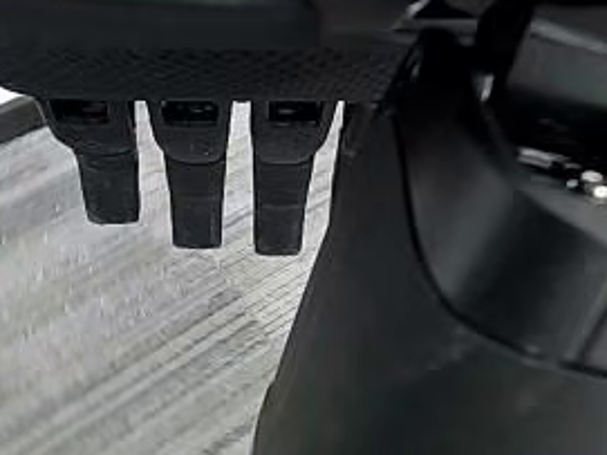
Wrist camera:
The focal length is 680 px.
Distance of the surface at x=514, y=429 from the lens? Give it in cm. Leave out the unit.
6.7
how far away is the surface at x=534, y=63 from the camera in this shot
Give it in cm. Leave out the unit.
6.2
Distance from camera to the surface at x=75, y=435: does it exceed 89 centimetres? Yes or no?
No
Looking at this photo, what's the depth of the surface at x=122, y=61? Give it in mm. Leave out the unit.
80
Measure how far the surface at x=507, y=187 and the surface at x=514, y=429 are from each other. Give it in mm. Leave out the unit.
24
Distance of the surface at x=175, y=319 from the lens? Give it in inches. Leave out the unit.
23.5
